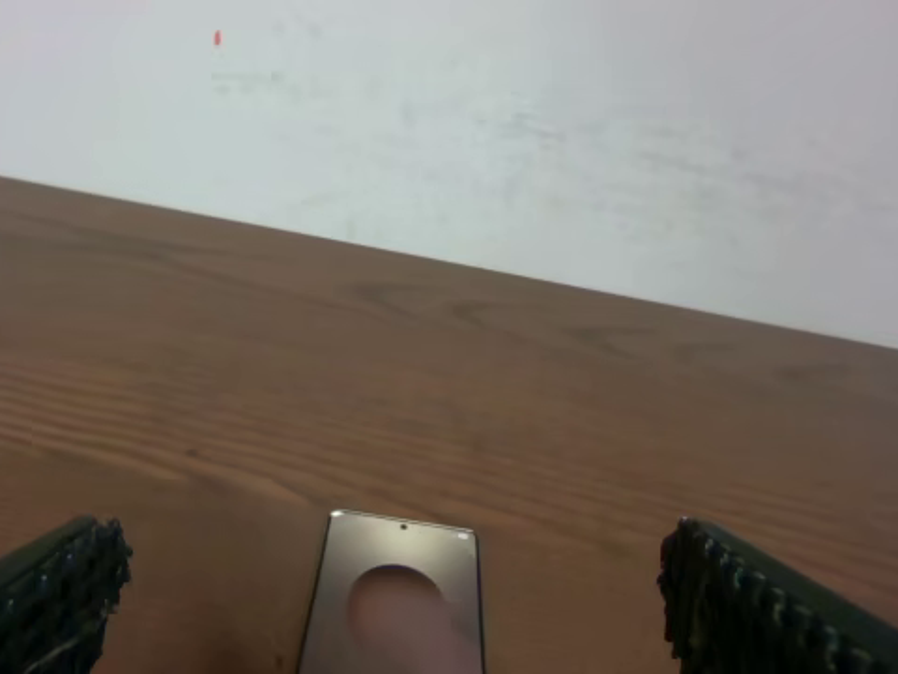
axial distance tip to the phone at column 397, row 596: 12.7 centimetres
TCP correction for the phone at column 397, row 596: Right 0.1 centimetres, then down 15.6 centimetres
